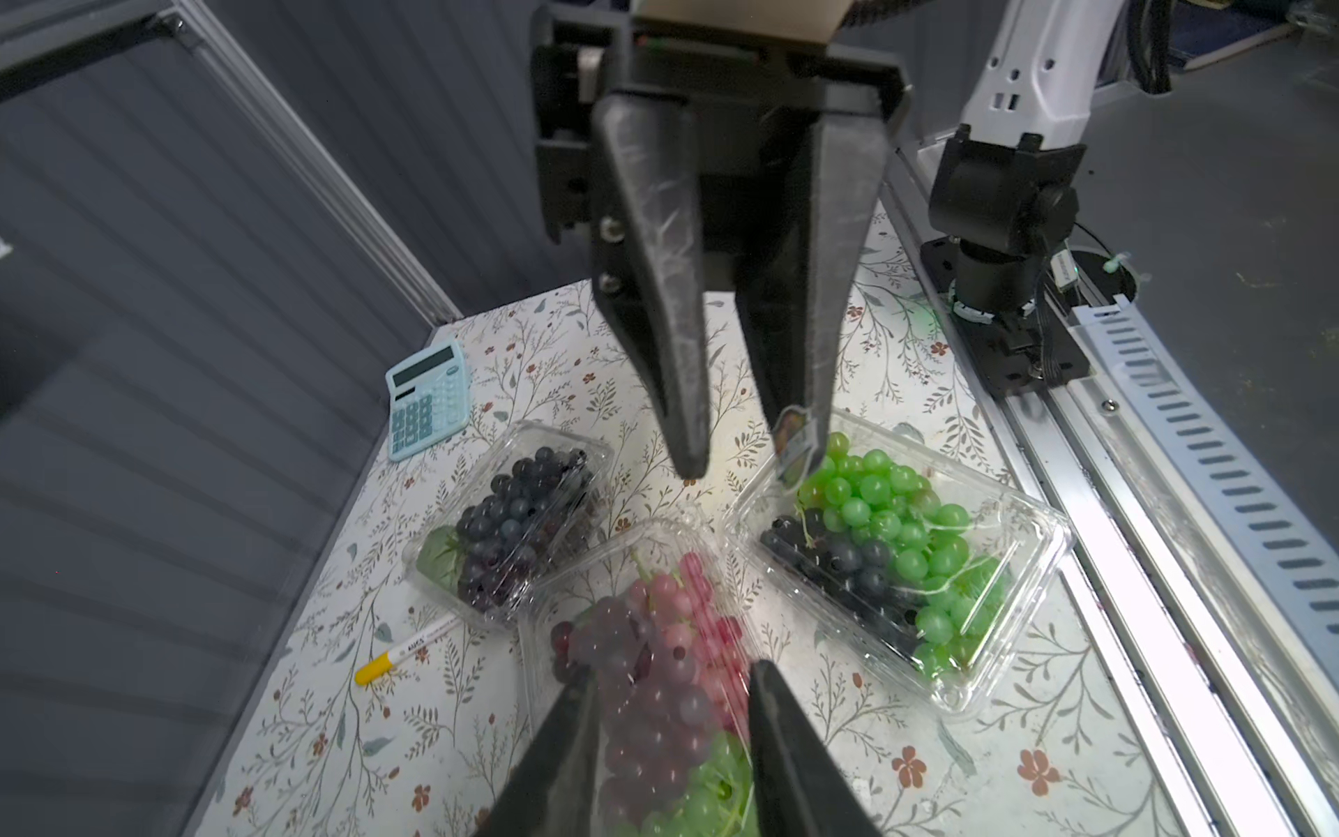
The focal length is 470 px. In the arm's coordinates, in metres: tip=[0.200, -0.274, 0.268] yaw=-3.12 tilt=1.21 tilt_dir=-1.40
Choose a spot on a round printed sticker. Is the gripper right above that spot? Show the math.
Round printed sticker: at (793, 443)
Where the gripper would land: (832, 792)
Gap right in the picture: about 0.034 m (measured in the arm's xy plane; from this camera angle, the point appears left of the landing spot)
Gap up in the picture: about 0.044 m
Picture right, in the arm's axes = (cos(yaw), sin(yaw)) = (cos(-3.12), sin(-3.12)) = (-1.000, -0.022)
Picture up, in the arm's axes = (-sin(yaw), cos(yaw)) = (0.022, -1.000)
Move = gap right * picture right + gap up * picture up = 0.034 * (-1.000, -0.022) + 0.044 * (0.022, -1.000) = (-0.033, -0.045) m
Goal = tip + move = (0.200, -0.274) + (-0.033, -0.045) = (0.167, -0.319) m
Distance to move = sqrt((-0.033)^2 + (-0.045)^2) = 0.056 m
Lined up (within 0.02 m)? 0.056 >= 0.02, so no
